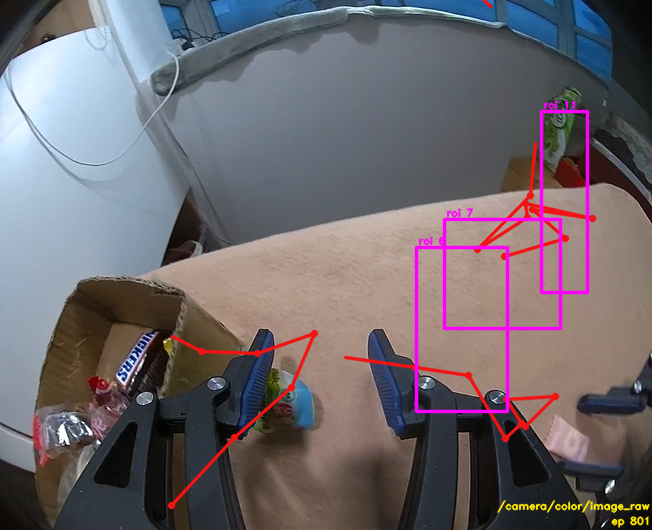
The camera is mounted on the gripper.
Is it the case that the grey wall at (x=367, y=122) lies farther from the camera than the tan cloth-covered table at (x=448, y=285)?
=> yes
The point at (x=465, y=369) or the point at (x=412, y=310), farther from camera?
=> point at (x=412, y=310)
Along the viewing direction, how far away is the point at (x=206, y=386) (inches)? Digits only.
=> 2.9
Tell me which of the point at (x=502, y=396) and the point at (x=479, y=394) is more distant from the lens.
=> point at (x=479, y=394)
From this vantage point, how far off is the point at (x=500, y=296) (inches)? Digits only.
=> 5.3
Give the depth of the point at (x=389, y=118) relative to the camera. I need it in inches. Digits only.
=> 19.3
